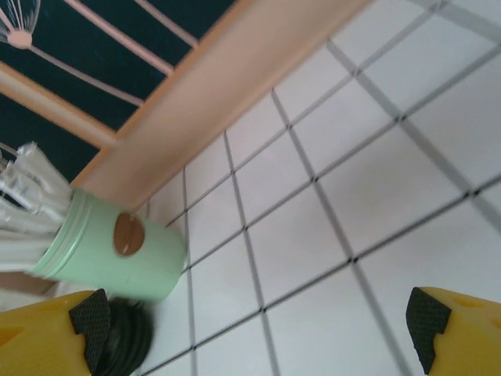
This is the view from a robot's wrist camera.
Give the straight-line distance between the mint green holder at [118, 250] and the tool tip. (Unit: metres)
Answer:
0.318 m
